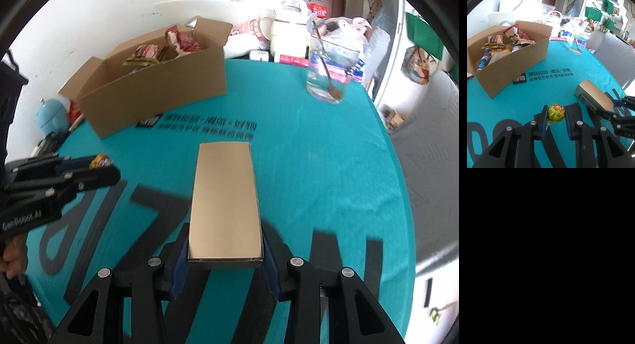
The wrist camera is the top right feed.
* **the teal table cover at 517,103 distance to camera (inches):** 6.4
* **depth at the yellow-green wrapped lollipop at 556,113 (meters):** 0.101
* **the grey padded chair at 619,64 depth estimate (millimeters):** 382
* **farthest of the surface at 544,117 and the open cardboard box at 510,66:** open cardboard box at 510,66
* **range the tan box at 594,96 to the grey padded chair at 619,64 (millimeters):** 466
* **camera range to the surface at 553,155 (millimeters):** 102
